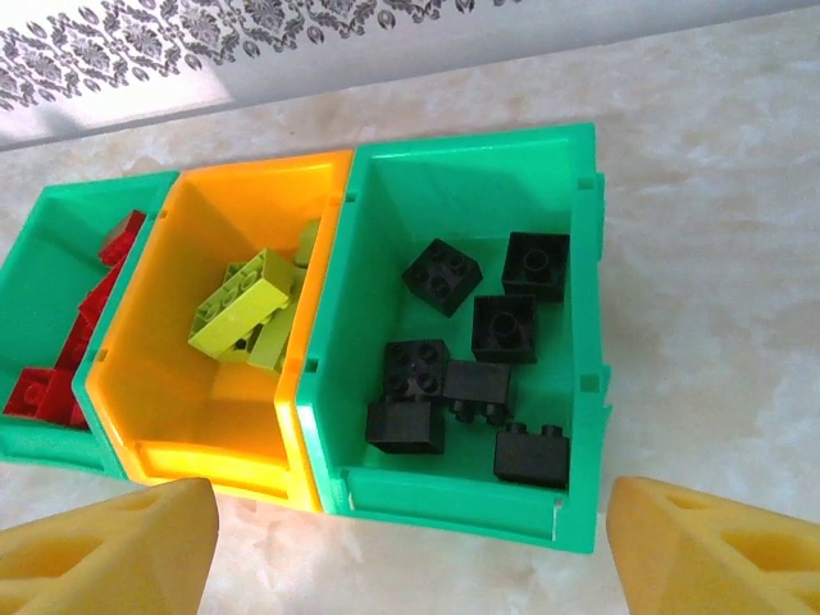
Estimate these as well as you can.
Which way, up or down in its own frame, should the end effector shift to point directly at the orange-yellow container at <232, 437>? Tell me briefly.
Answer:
It's down.
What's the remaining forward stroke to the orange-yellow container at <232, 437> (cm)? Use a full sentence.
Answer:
For the fingertips to be even with the orange-yellow container at <232, 437>, the arm must advance 17.1cm.
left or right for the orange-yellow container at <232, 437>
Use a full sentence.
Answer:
The orange-yellow container at <232, 437> is positioned to the gripper's left.
